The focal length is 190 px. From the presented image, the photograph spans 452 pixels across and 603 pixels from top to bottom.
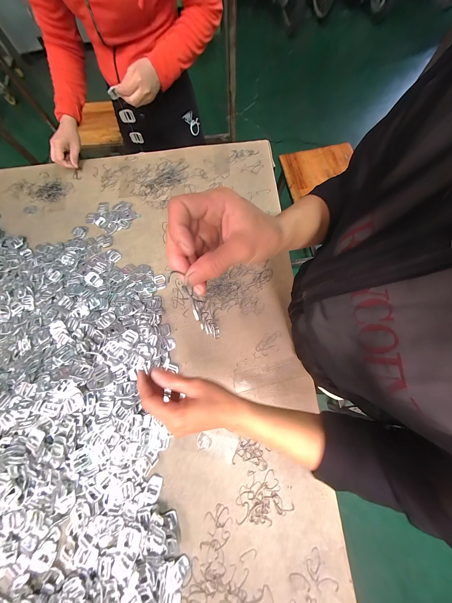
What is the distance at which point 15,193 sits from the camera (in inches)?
23.78

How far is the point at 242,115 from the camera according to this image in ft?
6.423

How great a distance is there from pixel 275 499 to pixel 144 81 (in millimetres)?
996

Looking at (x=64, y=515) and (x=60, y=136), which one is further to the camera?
(x=60, y=136)

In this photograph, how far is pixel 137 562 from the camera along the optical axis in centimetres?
35.2

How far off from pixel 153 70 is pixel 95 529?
104.5 centimetres

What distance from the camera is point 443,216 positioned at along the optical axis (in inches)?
5.18

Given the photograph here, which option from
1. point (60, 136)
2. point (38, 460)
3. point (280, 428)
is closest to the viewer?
point (280, 428)

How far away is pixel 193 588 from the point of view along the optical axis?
35.6 cm

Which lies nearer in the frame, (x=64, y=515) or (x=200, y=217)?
(x=200, y=217)

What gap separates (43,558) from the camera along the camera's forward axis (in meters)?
0.375

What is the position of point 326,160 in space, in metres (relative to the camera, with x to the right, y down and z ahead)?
(0.432, -0.609, 0.839)

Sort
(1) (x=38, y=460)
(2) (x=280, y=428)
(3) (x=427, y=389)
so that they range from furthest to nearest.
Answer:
(1) (x=38, y=460) → (2) (x=280, y=428) → (3) (x=427, y=389)

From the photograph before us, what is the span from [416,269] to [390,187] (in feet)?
0.269

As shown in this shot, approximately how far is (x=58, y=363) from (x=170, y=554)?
42.2 centimetres

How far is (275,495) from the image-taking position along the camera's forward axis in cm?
38.4

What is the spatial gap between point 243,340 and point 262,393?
0.403 ft

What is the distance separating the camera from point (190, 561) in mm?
367

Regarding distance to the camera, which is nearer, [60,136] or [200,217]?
[200,217]

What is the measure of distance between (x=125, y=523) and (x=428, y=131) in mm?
693

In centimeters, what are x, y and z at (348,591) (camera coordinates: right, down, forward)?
(21.5, 50.9, 34.3)

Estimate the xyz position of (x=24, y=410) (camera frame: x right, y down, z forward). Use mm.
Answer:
(-381, 206, 367)

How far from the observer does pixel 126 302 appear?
47.5cm
